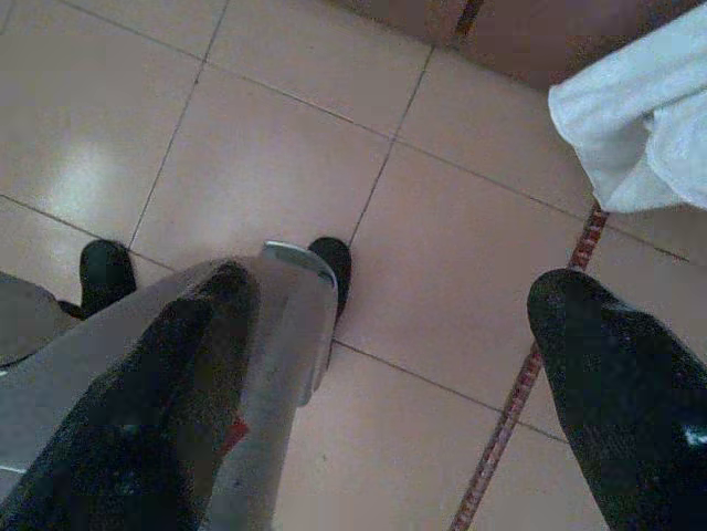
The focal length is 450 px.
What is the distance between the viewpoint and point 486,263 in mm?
627

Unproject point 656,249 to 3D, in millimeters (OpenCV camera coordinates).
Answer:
(425, -12, 623)

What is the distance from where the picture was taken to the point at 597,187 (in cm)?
46.2

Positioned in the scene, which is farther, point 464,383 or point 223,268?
point 464,383

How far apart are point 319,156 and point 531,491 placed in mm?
569

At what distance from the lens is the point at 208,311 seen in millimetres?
75

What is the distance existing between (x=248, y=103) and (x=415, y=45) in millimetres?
243

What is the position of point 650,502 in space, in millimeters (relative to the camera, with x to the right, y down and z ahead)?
(41, 34, 61)

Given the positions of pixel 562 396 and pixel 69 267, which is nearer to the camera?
pixel 562 396

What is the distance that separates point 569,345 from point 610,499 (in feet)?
0.08

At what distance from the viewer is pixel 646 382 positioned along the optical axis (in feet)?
0.20

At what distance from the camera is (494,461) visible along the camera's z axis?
0.65m

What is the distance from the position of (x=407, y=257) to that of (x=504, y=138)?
208 mm

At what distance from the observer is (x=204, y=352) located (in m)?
0.07

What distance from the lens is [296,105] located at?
61.9cm

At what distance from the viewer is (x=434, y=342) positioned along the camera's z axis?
2.088ft

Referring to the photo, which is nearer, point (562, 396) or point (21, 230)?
point (562, 396)

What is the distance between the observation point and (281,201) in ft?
2.07

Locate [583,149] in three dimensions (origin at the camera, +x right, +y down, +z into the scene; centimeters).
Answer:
(22.0, -10.3, 42.5)

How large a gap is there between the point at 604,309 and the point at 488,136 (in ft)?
1.90

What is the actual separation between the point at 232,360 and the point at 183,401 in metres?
0.02
